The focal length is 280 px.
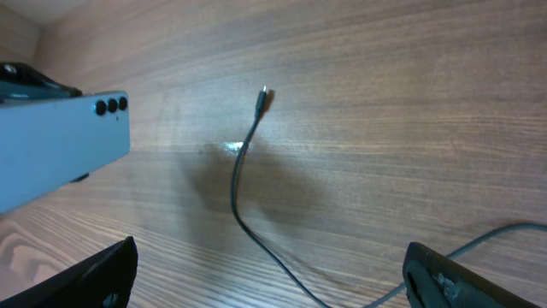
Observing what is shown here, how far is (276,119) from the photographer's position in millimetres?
341

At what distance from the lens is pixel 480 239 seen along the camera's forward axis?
22.1cm

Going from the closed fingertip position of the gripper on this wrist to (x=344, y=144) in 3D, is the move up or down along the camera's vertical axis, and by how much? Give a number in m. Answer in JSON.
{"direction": "up", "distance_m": 0.044}

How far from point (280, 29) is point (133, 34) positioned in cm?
34.7

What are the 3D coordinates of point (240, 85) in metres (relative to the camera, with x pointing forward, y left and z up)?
(0.381, 0.041, 0.092)

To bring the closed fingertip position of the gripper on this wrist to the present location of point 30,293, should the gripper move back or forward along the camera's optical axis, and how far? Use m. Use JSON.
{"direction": "back", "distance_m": 0.035}

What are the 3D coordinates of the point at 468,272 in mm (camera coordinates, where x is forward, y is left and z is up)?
(71, -51, -31)

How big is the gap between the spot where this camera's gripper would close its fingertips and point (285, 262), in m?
0.218

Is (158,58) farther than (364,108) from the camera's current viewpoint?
Yes

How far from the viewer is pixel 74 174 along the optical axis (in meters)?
0.233

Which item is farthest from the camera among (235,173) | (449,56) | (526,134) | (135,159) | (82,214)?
(82,214)

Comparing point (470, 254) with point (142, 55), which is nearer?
point (470, 254)

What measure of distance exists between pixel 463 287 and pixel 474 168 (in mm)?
210

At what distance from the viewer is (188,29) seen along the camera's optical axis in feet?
1.527

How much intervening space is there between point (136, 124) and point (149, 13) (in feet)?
0.759

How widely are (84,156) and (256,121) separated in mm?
188

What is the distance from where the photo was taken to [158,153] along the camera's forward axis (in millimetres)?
434

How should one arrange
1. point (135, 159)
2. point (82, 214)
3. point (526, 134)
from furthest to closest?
1. point (82, 214)
2. point (135, 159)
3. point (526, 134)

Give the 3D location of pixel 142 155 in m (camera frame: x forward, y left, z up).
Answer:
(0.453, 0.211, -0.004)

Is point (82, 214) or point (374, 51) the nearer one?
point (374, 51)

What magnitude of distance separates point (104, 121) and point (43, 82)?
0.177ft

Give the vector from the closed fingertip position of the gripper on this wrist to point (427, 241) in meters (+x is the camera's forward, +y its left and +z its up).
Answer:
(0.144, -0.136, -0.042)

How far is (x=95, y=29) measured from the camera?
63.6 centimetres

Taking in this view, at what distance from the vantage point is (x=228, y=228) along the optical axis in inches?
13.40

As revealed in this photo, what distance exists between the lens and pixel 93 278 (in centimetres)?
7.2

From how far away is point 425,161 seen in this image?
25.3cm

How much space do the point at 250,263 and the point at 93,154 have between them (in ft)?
0.647
